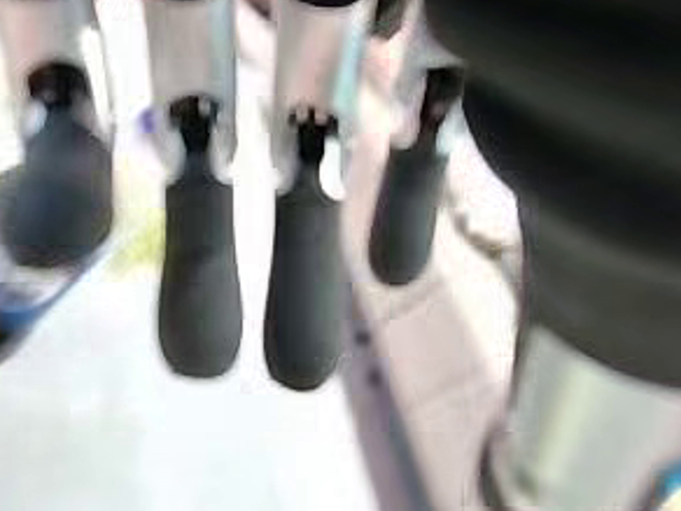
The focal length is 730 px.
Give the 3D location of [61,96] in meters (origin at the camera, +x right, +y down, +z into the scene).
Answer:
(-0.048, -0.027, 0.121)

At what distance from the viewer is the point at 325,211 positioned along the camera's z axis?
0.130 metres

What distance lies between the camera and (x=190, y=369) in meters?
0.128

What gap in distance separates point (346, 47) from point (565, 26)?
0.254 feet

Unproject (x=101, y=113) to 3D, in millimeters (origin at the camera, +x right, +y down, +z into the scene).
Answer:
(-44, -26, 129)

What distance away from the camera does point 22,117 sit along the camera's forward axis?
0.122 m

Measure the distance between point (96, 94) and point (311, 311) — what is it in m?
0.056

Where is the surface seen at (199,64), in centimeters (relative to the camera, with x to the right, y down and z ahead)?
(-2.6, -3.5, 13.2)

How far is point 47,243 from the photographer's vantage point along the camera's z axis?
10.8cm

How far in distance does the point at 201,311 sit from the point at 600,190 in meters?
0.083

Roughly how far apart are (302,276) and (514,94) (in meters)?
0.070

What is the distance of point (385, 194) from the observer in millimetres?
156

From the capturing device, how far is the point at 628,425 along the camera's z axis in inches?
3.00

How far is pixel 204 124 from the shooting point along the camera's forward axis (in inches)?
5.32

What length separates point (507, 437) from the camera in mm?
95

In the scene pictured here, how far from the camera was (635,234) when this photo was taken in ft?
0.182
